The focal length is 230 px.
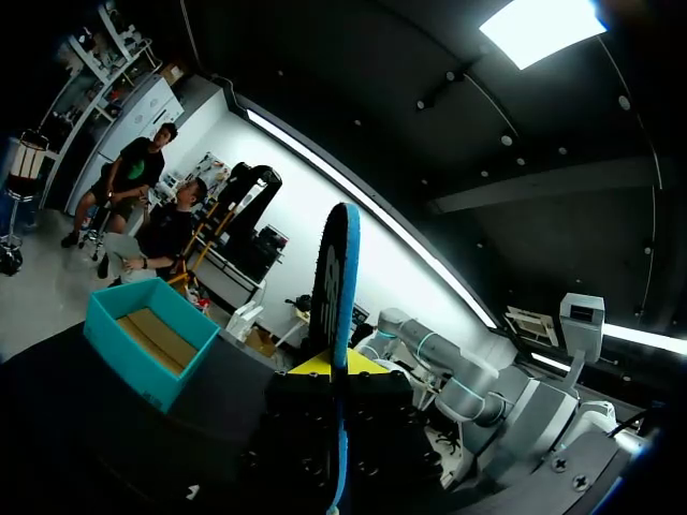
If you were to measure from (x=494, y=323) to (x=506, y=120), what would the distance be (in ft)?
12.625

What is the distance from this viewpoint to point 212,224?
2.395 metres

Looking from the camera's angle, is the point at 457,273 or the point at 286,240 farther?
the point at 457,273

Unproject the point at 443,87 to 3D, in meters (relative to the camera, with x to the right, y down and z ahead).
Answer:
(0.971, -1.669, 1.503)

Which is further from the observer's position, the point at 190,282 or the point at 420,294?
the point at 420,294

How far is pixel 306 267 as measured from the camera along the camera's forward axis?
10.440 feet

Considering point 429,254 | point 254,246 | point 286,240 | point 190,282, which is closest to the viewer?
point 190,282

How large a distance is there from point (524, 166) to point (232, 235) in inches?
116.81

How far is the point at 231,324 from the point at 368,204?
241.0cm

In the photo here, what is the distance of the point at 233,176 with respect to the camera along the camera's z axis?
2273 millimetres

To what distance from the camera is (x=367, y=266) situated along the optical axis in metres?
3.413

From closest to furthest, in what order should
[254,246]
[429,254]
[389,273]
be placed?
[254,246] < [429,254] < [389,273]

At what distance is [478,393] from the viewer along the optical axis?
0.436 m

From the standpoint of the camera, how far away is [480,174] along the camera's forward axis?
2040 mm

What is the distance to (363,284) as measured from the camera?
339.8 centimetres

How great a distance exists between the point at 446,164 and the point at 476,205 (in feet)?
2.174

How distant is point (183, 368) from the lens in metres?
0.515

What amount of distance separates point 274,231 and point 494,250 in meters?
3.490

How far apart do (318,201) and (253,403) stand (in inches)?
115.86

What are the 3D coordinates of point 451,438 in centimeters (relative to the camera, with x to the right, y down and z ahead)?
(201.6, 322.0, 286.1)

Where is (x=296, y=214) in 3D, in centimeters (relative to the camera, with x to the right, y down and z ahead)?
(-63.6, -69.8, 313.5)

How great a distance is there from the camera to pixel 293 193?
10.235ft
